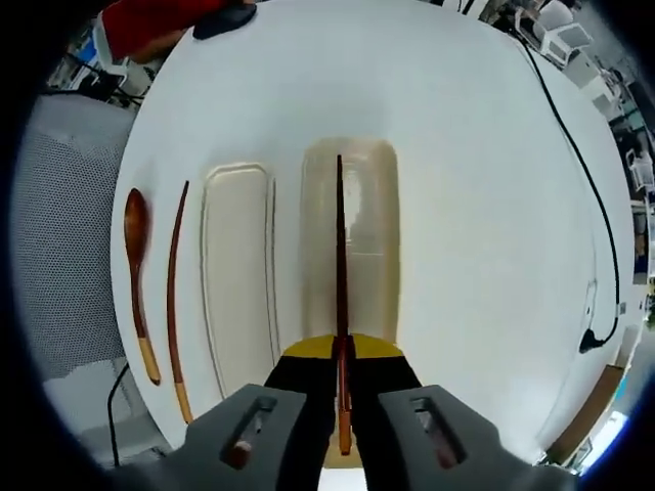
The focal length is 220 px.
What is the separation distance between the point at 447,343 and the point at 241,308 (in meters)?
0.146

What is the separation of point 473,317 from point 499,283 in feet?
0.114

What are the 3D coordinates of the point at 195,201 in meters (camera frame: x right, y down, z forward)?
(-0.106, -0.029, 0.135)

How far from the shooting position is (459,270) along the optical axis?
13.2 cm

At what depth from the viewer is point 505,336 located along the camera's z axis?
5.05 inches

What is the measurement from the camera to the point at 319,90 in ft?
0.465

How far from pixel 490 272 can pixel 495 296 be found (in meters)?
0.020

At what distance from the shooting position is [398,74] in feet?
0.473

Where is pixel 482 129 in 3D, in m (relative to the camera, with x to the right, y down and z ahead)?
(0.127, -0.097, 0.141)

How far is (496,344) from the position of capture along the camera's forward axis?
0.128 metres

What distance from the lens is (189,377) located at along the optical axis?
124 millimetres

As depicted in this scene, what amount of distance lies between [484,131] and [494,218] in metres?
0.079

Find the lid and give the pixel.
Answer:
(237, 308)

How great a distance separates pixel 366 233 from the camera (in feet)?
0.419

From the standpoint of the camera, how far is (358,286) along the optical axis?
12.5 centimetres

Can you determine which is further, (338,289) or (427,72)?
(427,72)
